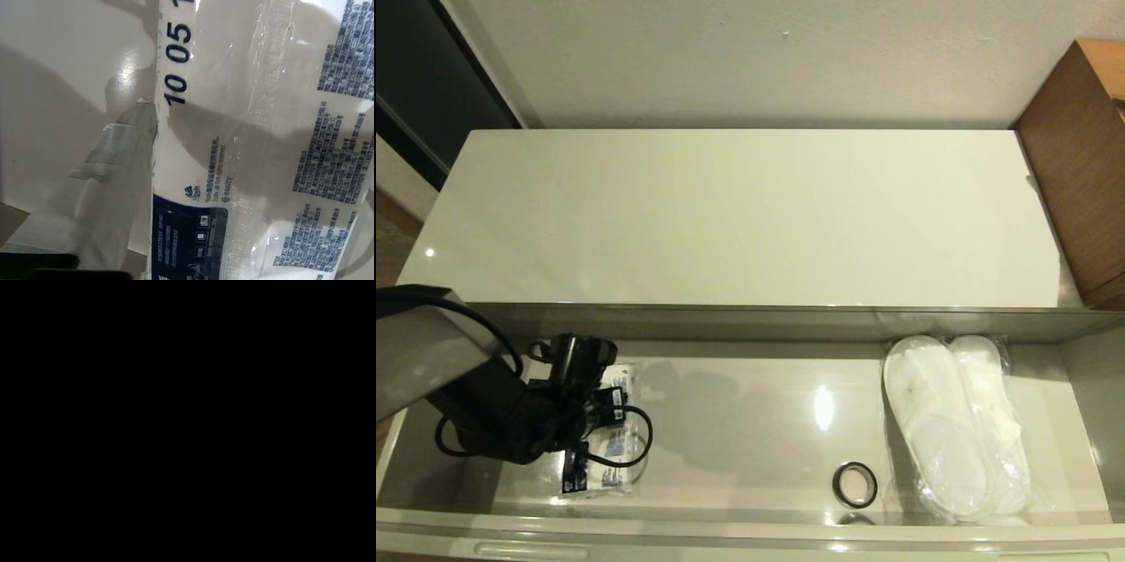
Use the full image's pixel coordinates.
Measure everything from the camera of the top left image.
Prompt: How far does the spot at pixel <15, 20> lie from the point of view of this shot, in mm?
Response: 200 millimetres from the camera.

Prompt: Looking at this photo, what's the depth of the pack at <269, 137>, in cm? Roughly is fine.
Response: Close to 16 centimetres.

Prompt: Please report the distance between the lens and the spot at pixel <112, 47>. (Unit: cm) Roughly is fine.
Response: Its depth is about 19 centimetres.

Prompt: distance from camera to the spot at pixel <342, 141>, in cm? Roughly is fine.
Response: Estimated at 15 centimetres.

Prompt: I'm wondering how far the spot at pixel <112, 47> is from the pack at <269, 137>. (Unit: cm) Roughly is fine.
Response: 10 centimetres

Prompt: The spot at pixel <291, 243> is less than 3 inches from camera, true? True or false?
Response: false

